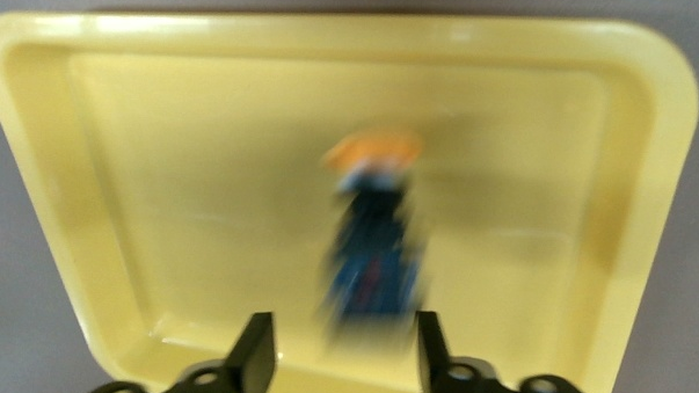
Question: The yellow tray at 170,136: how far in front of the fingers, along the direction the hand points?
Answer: 9.8 centimeters

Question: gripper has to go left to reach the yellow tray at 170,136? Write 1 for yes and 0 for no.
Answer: 1

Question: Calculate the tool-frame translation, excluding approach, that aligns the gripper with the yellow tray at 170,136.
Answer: 10.3 centimeters left; 6.8 centimeters up

